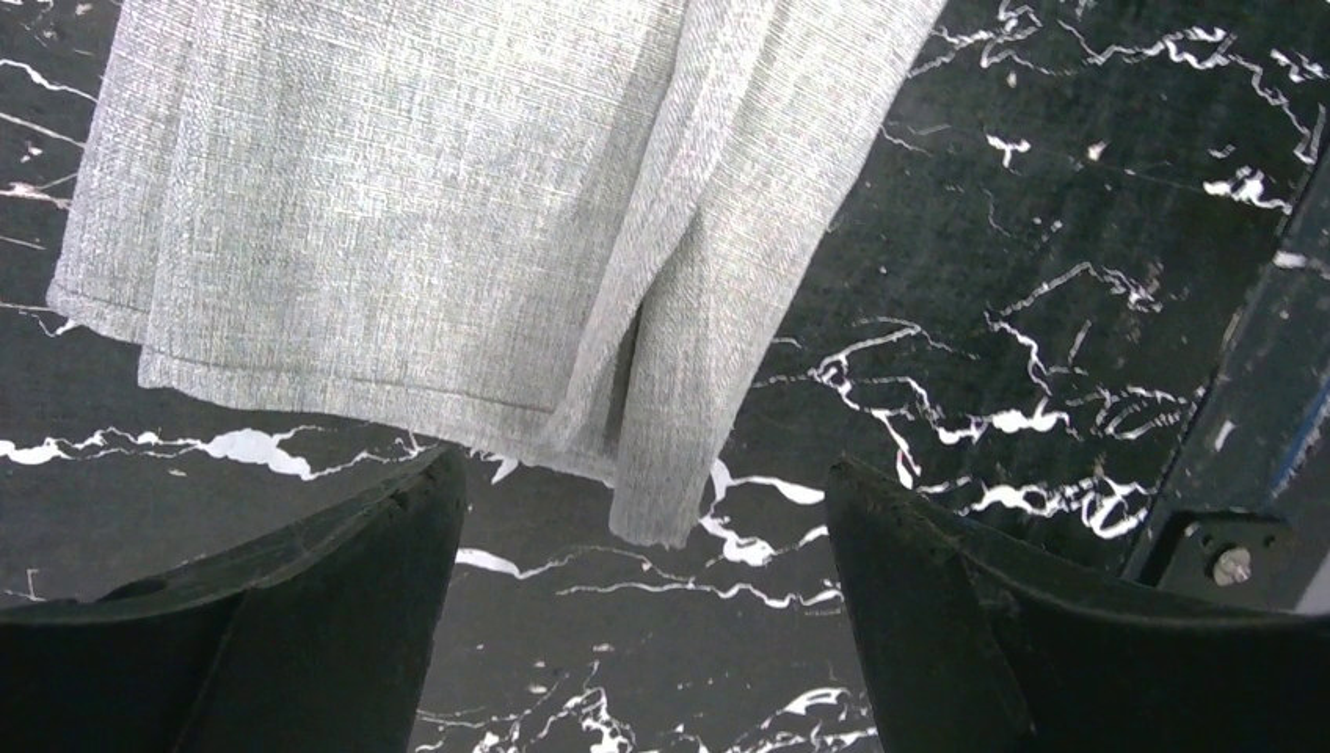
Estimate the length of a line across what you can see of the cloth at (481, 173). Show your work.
Real size ~ 17.1 cm
Opposite edges: (112, 56), (801, 275)
Apparent size = sqrt((801 - 112)**2 + (275 - 56)**2) = 723 px
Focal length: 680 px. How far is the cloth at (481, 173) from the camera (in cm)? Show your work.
Depth = focal length * real size / apparent size = 680 * 17.1 / 723 = 16.1 cm
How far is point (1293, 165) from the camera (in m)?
0.244
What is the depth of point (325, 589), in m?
0.086
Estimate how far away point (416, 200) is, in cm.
17.0
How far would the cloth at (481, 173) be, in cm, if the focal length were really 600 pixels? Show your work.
Depth = focal length * real size / apparent size = 600 * 17.1 / 723 = 14.2 cm
